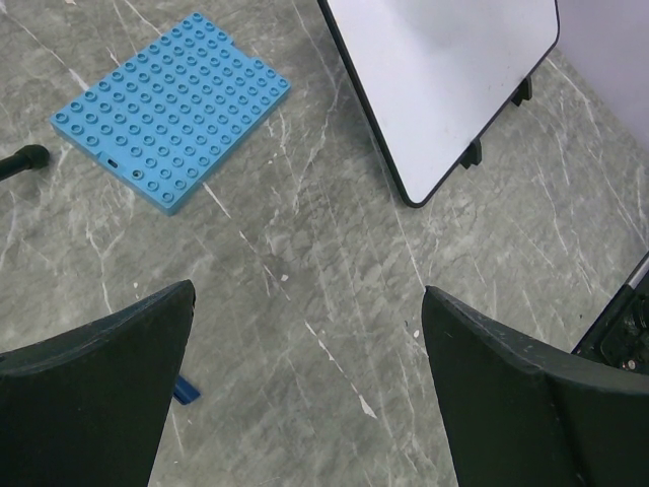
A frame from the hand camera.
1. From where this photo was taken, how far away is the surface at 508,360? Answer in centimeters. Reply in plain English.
From the lens, the surface at 508,360 is about 8 cm away.
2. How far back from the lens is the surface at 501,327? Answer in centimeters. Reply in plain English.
The distance from the camera to the surface at 501,327 is 10 cm.
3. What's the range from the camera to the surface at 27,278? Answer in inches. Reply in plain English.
Measured from the camera, the surface at 27,278 is 12 in away.
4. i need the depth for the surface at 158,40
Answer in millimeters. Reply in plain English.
The z-distance from the camera to the surface at 158,40 is 391 mm.
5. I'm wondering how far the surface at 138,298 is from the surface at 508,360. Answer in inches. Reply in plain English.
The actual distance between the surface at 508,360 and the surface at 138,298 is close to 12 in.
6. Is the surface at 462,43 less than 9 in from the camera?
no
